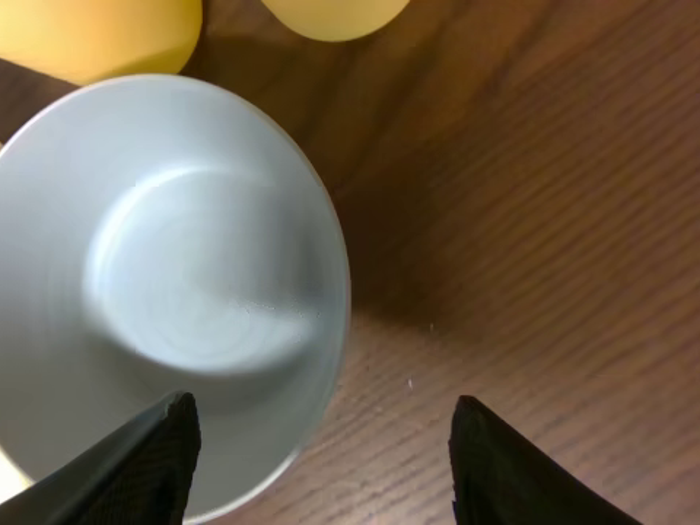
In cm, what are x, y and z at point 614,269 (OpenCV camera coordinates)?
(7.8, 0.2, 14.5)

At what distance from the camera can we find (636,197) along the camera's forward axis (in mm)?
145

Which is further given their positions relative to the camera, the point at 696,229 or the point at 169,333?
the point at 169,333

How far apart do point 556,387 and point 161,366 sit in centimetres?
13.1

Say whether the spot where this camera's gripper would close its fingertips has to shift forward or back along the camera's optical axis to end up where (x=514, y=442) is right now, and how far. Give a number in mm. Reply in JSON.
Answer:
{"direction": "back", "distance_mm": 20}

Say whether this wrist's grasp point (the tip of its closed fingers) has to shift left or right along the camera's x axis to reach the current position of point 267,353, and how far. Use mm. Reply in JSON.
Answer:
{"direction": "left", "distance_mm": 22}

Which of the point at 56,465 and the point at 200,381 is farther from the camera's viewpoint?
the point at 200,381

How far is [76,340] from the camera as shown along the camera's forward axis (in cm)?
14.9

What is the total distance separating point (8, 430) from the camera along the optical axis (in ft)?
0.393

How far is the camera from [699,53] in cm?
14.3

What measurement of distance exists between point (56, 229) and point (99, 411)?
0.061m

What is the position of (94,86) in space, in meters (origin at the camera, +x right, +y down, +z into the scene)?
(-0.071, -0.049, 0.126)

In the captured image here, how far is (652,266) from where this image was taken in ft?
0.471

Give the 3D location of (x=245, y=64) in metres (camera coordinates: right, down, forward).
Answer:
(-0.037, -0.071, 0.166)

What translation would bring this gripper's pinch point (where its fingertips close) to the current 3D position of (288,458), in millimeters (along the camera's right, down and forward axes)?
(-8, 12, 17)

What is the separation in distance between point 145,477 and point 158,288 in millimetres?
110

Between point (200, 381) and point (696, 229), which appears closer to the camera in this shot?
point (696, 229)

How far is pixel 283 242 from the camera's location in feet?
0.529

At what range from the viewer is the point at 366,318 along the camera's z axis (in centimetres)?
15.7

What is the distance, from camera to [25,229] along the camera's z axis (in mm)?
139

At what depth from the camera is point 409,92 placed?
0.513 feet

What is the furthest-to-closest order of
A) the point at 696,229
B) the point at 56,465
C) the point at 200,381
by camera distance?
the point at 200,381
the point at 696,229
the point at 56,465

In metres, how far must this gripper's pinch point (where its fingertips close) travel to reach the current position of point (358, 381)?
0.063

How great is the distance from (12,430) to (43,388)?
15mm

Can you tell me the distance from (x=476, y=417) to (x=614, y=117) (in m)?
0.111

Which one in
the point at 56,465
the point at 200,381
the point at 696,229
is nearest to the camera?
the point at 56,465

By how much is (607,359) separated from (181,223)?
14.5cm
